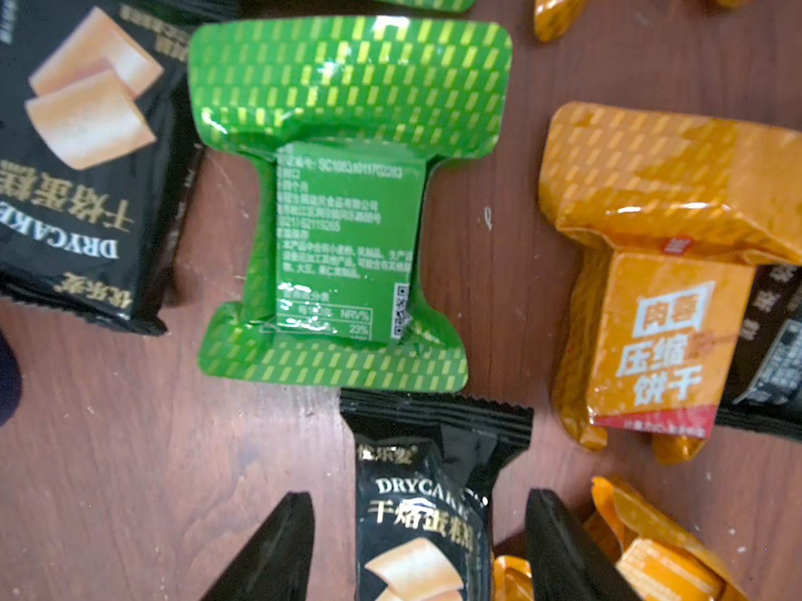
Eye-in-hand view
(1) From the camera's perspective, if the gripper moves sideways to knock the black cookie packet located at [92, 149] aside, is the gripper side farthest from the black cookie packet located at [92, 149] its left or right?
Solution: right
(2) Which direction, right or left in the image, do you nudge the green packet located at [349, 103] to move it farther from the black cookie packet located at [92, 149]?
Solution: right
